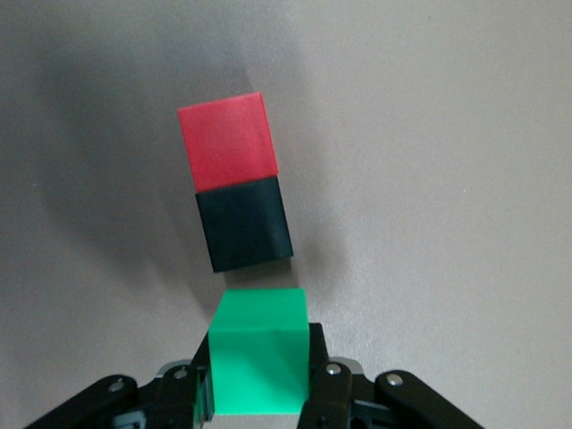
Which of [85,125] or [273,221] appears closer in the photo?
[273,221]

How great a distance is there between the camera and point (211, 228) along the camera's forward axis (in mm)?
133

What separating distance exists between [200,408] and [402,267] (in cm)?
11.9

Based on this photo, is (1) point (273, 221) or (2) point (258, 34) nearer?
(1) point (273, 221)

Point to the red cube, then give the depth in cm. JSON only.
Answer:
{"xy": [228, 142], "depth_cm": 12.7}

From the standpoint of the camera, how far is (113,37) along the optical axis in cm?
16.7

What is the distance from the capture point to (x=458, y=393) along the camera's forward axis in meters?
0.188

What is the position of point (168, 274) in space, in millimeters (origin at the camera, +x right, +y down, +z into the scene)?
(-61, 30, 175)

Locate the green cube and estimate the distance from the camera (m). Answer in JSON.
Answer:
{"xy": [260, 362], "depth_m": 0.120}

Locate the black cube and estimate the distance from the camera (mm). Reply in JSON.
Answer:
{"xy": [243, 222], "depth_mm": 134}

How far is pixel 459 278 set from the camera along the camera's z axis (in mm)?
183

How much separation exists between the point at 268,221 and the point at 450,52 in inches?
5.15

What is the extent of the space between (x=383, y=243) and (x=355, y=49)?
0.326ft

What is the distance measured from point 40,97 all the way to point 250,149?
4.66 inches

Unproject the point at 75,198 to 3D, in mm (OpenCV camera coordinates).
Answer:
(-106, -8, 171)

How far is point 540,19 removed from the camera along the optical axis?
17.6cm

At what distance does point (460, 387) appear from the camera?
0.615 feet

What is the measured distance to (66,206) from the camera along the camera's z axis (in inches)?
6.72

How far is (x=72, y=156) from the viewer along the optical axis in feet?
0.556
